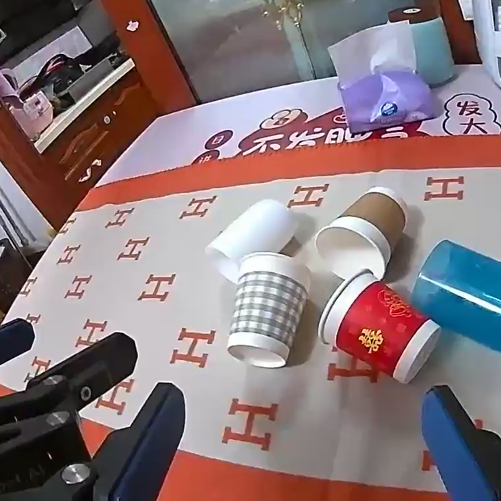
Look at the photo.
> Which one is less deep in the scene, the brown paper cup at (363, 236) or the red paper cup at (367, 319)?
the red paper cup
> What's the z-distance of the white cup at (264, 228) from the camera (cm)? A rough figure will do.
43 cm
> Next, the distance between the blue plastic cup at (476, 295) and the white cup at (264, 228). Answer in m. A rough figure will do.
0.23 m
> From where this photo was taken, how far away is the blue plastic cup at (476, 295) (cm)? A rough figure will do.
30 cm
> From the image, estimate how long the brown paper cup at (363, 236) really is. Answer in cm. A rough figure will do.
10 cm
